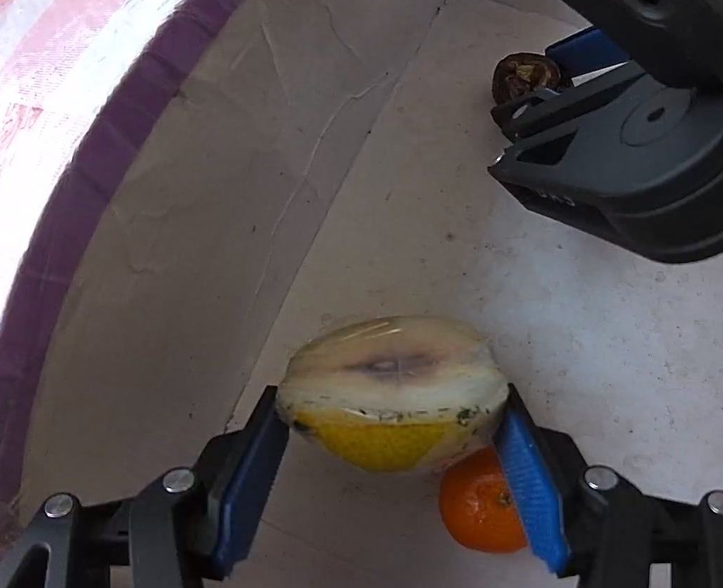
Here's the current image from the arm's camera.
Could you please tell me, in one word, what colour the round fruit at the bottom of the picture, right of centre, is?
Orange
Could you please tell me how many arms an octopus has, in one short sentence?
An octopus has eight arms.
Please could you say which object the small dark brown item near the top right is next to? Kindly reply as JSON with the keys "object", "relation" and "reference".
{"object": "small dark brown item", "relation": "next to", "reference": "black and blue gripper at the top right"}
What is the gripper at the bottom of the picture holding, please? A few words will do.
A pale and yellow wrapped object
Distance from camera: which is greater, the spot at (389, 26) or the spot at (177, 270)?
the spot at (389, 26)
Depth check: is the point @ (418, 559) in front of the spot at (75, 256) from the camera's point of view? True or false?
false
